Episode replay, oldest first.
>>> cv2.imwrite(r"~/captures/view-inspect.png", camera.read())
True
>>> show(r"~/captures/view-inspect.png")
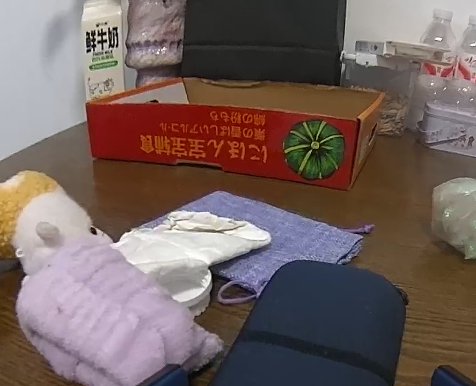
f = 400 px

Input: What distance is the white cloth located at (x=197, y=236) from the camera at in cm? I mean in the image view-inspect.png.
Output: About 24.0 centimetres.
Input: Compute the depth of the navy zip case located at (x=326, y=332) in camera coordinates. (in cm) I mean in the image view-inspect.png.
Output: About 15.1 centimetres.
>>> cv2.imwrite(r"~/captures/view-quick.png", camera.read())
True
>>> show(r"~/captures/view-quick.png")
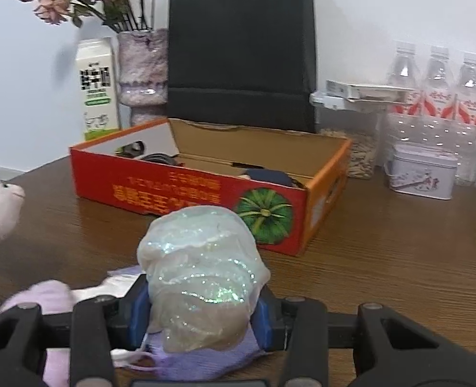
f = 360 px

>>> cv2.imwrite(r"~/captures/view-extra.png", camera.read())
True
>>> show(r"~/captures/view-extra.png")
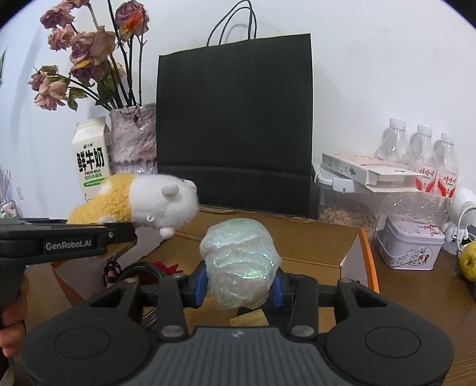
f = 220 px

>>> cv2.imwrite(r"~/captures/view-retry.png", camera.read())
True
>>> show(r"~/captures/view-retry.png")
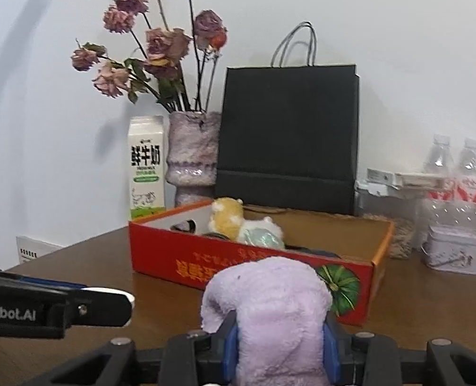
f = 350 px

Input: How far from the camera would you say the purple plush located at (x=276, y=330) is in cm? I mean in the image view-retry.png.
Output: About 11.1 centimetres.
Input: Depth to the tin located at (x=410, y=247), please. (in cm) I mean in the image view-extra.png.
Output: About 25.1 centimetres.
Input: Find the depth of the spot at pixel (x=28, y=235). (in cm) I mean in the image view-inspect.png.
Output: About 22.0 centimetres.
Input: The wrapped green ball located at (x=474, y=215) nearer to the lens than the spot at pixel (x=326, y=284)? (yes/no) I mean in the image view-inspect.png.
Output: No.
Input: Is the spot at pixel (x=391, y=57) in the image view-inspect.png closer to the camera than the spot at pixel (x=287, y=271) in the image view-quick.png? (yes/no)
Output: No.
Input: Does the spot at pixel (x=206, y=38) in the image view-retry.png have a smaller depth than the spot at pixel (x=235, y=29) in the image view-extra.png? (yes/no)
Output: No.
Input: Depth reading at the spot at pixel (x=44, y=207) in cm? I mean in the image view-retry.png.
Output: About 107.9 centimetres.
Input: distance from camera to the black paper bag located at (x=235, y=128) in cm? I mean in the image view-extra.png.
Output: About 29.3 centimetres.
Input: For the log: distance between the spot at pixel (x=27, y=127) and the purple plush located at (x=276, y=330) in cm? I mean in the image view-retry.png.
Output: About 127.6 centimetres.
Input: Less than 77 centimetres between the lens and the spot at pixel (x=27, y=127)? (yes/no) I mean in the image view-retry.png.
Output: No.
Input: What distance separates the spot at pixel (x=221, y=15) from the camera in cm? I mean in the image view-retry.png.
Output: About 74.0 centimetres.
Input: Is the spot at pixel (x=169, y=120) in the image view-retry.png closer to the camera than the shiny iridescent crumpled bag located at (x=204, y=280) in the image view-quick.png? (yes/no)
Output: No.
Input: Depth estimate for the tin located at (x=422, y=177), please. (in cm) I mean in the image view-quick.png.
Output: About 46.8 centimetres.
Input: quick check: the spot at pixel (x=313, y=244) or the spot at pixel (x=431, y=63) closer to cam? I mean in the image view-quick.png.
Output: The spot at pixel (x=313, y=244).
